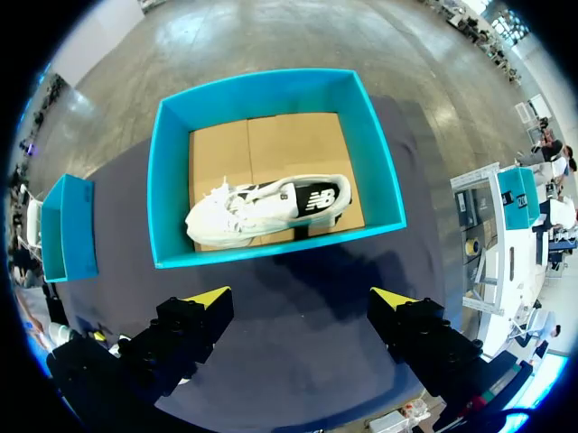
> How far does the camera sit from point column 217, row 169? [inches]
Looks like 14.2 in.
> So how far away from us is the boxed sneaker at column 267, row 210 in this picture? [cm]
I'd say 26.4 cm.
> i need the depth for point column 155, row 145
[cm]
22.4 cm, roughly.
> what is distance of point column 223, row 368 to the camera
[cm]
32.6 cm, roughly.
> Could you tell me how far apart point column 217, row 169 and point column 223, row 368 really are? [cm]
46.4 cm or so.
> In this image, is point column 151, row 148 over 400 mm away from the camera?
No.
